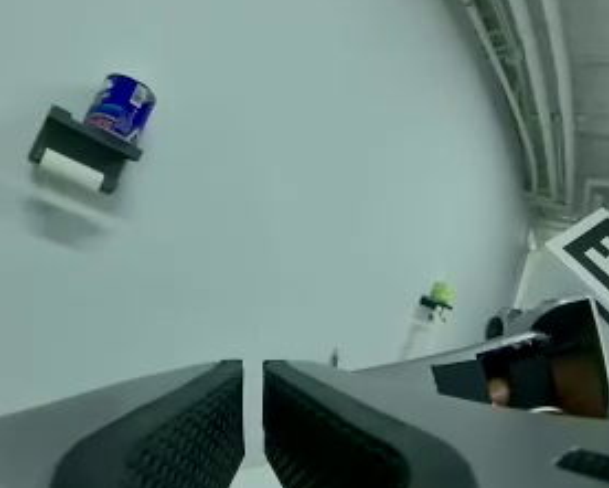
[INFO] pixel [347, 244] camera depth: 115.7 centimetres
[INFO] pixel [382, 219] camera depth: 129.4 centimetres
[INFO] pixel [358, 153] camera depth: 109.2 centimetres
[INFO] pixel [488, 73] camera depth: 199.7 centimetres
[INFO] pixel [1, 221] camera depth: 43.4 centimetres
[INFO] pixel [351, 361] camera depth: 138.6 centimetres
